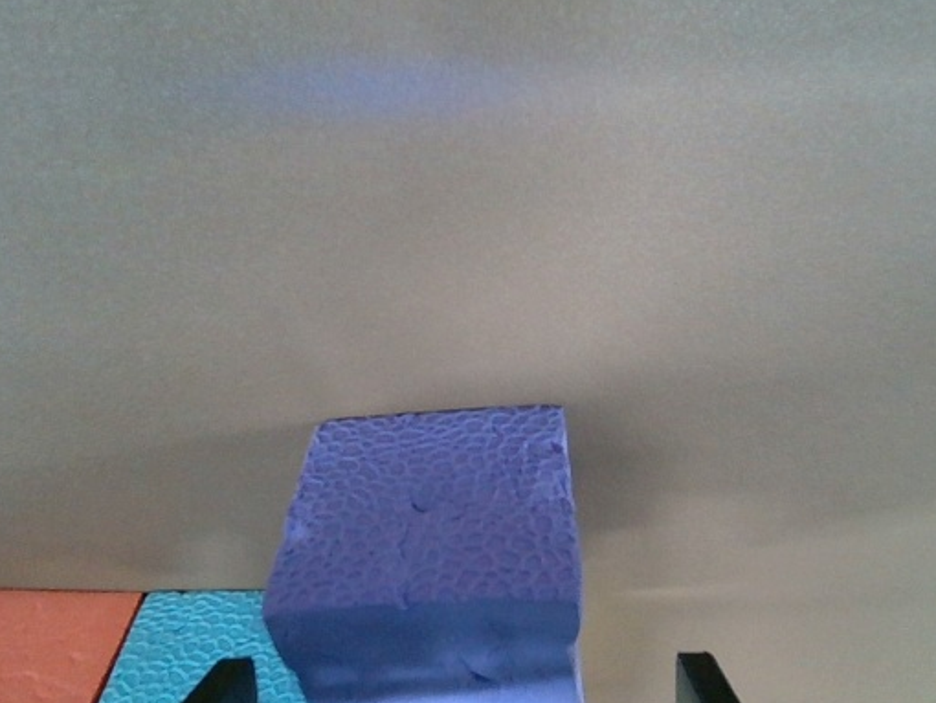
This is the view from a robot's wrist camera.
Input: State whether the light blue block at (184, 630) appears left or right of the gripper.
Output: Confirmed: left.
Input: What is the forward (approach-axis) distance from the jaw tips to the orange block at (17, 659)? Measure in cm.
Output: Looks like 2.4 centimetres.
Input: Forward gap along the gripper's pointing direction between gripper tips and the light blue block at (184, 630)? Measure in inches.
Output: About 1.3 inches along the axis.
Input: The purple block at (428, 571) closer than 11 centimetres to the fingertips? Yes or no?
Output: Yes.
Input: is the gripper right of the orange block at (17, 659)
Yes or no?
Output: Yes.
